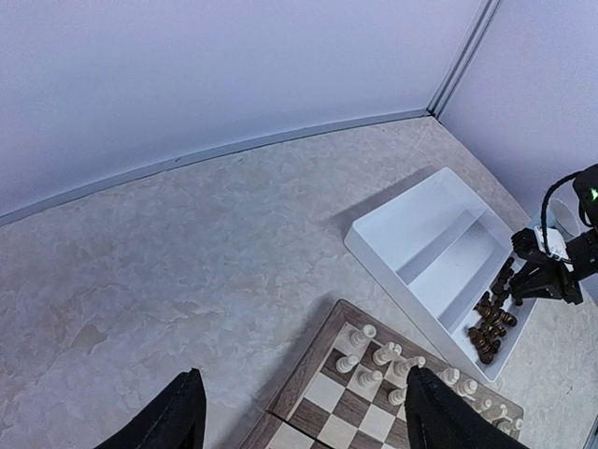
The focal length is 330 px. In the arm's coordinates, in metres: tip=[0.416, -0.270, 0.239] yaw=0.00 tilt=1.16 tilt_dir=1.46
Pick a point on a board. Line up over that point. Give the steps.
Board: pixel (324, 402)
Spot straight below the gripper: (249, 429)
Offset right in the image ~ 0.068 m
Offset up in the image ~ 0.027 m
Image right, in the arm's axes = (cos(yaw), sin(yaw)) = (cos(0.00), sin(0.00)) = (1.000, 0.000)
Image up, in the arm's axes = (-sin(yaw), cos(yaw)) = (0.000, 1.000)
Move = offset right * image right + offset up * image up = 0.068 * (1.000, 0.000) + 0.027 * (0.000, 1.000) = (0.068, 0.027) m
Target = tip + move = (0.416, -0.270) + (0.068, 0.027) = (0.484, -0.243) m
Length of the move = sqrt(0.068**2 + 0.027**2) = 0.073 m
Lined up to begin with (within 0.02 m)? 0.073 >= 0.02, so no
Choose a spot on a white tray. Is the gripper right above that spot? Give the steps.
White tray: pixel (434, 245)
Spot straight below the gripper: (249, 429)
Offset right in the image ~ 0.259 m
Offset up in the image ~ 0.248 m
Image right, in the arm's axes = (cos(yaw), sin(yaw)) = (cos(0.00), sin(0.00)) = (1.000, 0.000)
Image up, in the arm's axes = (-sin(yaw), cos(yaw)) = (0.000, 1.000)
Move = offset right * image right + offset up * image up = 0.259 * (1.000, 0.000) + 0.248 * (0.000, 1.000) = (0.259, 0.248) m
Target = tip + move = (0.416, -0.270) + (0.259, 0.248) = (0.675, -0.022) m
Length of the move = sqrt(0.259**2 + 0.248**2) = 0.359 m
Lined up (within 0.02 m)? 0.359 >= 0.02, so no
